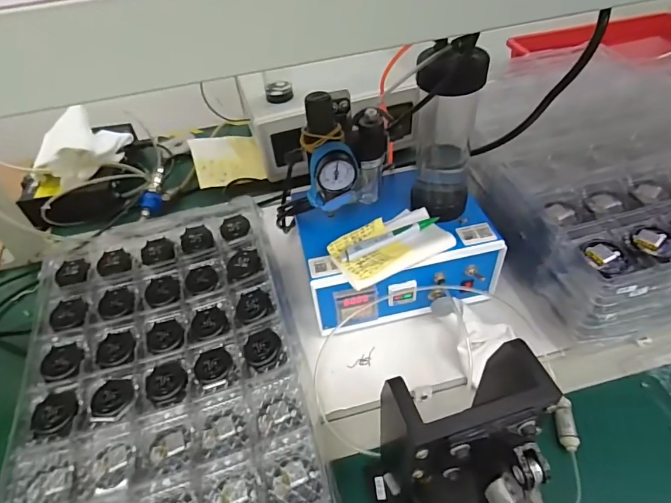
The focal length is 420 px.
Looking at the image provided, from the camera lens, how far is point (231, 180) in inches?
31.67

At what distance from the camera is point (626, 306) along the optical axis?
0.443m

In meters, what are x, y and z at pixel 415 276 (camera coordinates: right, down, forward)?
(0.093, 0.030, 0.496)

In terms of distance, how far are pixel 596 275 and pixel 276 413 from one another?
1.158 ft

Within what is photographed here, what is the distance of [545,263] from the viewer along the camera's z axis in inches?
19.86

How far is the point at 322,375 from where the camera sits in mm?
509

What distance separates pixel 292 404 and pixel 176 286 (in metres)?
0.233

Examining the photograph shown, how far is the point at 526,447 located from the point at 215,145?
790mm

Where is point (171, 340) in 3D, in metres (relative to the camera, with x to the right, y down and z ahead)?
(-0.198, 0.107, 0.507)

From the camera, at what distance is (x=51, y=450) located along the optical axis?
0.437 metres

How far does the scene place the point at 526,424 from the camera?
0.251 m

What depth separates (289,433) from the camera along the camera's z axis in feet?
1.381

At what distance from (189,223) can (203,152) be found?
25.7 centimetres

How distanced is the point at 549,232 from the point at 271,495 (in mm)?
398

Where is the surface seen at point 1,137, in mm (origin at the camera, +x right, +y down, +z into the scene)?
(-716, -244, 901)

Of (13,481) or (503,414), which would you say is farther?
(13,481)

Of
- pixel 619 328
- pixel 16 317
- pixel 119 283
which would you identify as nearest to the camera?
pixel 619 328

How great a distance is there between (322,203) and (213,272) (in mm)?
205

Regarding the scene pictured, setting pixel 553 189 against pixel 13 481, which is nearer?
pixel 13 481

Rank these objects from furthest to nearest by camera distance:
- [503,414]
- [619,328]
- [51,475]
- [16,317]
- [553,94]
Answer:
[16,317]
[619,328]
[51,475]
[553,94]
[503,414]

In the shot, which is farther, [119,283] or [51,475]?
[119,283]

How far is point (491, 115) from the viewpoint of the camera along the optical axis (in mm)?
618

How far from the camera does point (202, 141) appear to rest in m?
0.853
